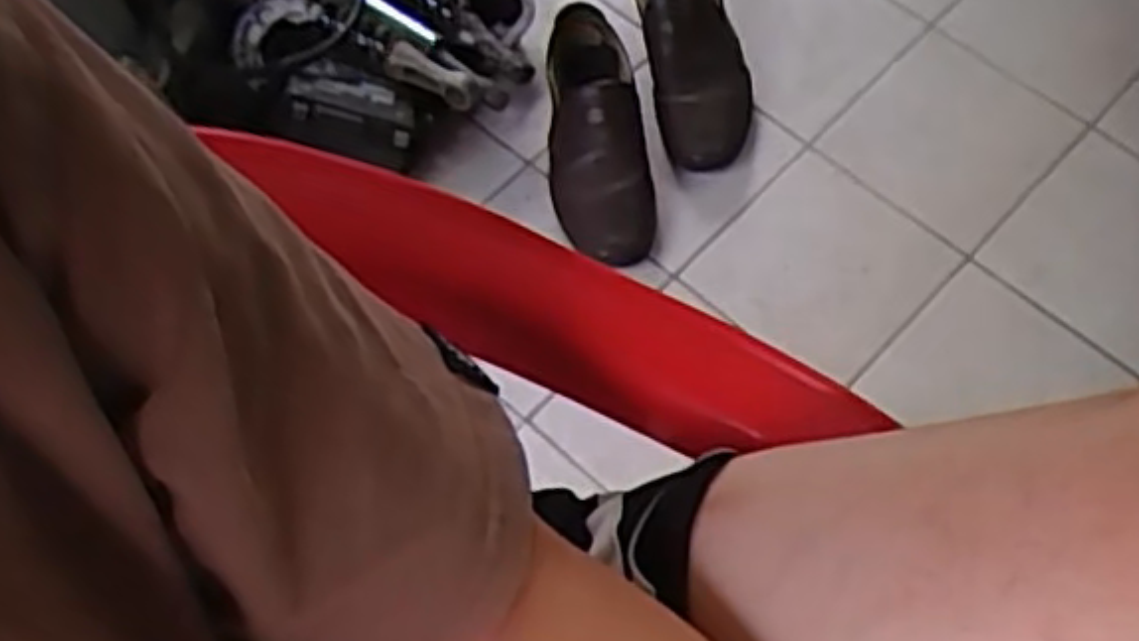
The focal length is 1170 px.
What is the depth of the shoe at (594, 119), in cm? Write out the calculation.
Opposite edges: (573, 2), (616, 268)
Physical size parallel to the image plane ≈ 26.2 cm
Apparent size = √((616 − 573)² + (268 − 2)²) = 269 px
Depth = focal length × physical size ÷ apparent size = 1170 × 26.2 ÷ 269 = 114.0 cm
